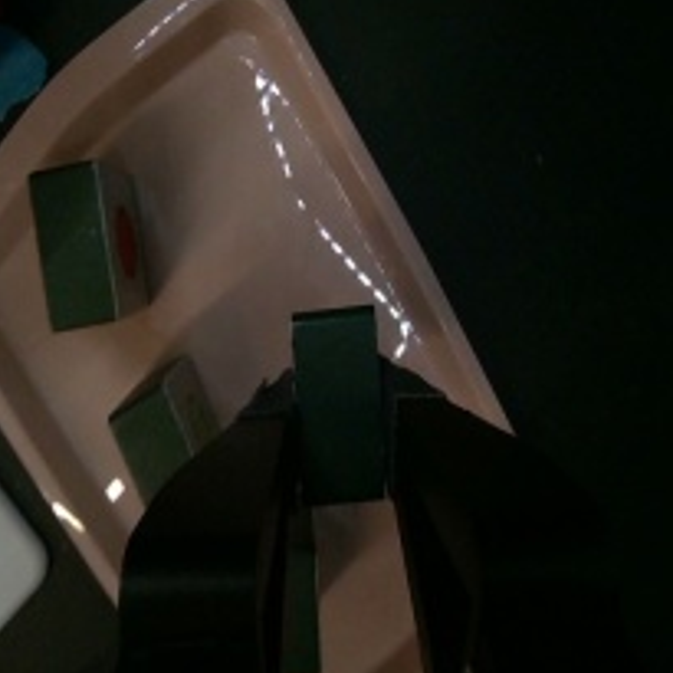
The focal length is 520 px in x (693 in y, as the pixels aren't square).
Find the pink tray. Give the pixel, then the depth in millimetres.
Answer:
(251, 208), 183 mm
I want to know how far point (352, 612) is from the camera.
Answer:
Approx. 202 mm
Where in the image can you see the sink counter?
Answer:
Not in this picture
